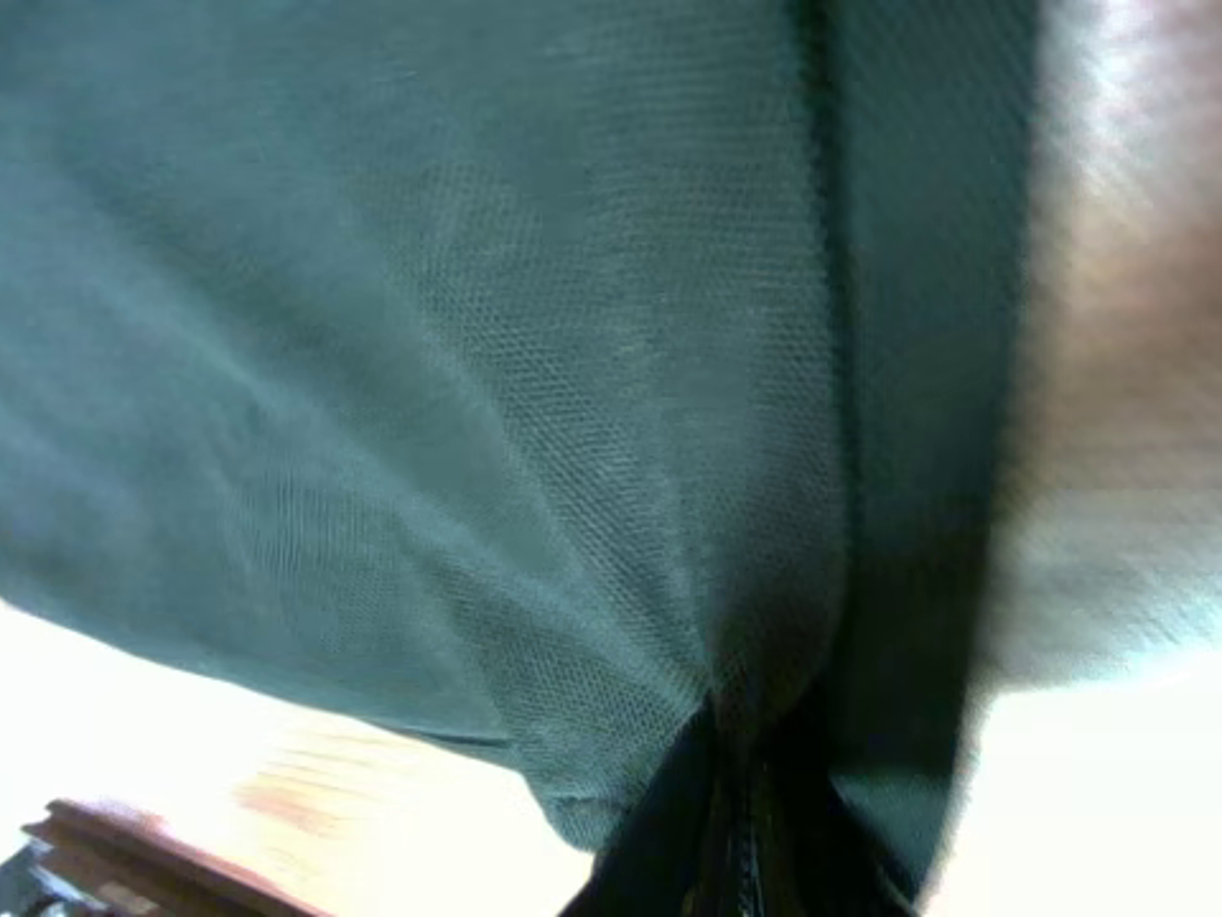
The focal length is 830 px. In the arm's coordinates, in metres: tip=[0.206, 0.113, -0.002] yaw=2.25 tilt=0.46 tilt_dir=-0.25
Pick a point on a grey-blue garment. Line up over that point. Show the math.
Grey-blue garment: pixel (500, 268)
Going straight down, the gripper lands at: (773, 677)
Error right in the image ≈ -0.041 m
Error up in the image ≈ 0.042 m
Image right, in the arm's axes = (cos(yaw), sin(yaw)) = (cos(2.25), sin(2.25)) = (-0.628, 0.778)
Image up, in the arm's axes = (-sin(yaw), cos(yaw)) = (-0.778, -0.628)
Move = error right × image right + error up × image up = -0.041 × (-0.628, 0.778) + 0.042 × (-0.778, -0.628) = (-0.007, -0.058) m
New position = tip + move = (0.206, 0.113) + (-0.007, -0.058) = (0.199, 0.055) m
Length of the move = √((-0.007)² + (-0.058)²) = 0.058 m
Lined up before moving (within 0.02 m)? 0.058 ≥ 0.02, so no
